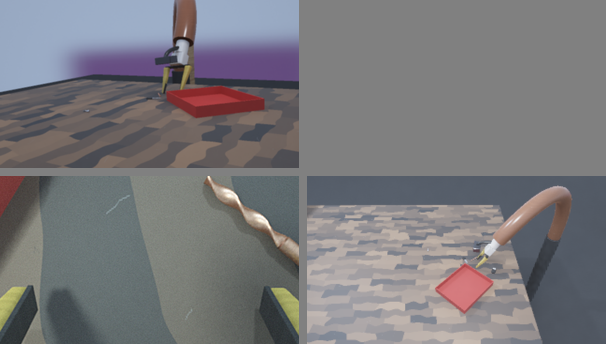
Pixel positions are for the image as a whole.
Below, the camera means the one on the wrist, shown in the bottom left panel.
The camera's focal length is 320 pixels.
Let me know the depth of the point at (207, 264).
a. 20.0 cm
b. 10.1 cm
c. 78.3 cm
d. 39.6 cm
b

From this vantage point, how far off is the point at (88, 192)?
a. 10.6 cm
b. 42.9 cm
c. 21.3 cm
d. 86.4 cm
a

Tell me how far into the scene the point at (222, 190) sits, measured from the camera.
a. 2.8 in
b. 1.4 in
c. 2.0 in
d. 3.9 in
d

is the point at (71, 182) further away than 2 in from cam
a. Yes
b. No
a

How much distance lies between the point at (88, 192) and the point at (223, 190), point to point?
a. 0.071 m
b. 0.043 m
b

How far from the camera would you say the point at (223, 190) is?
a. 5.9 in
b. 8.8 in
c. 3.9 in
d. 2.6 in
c

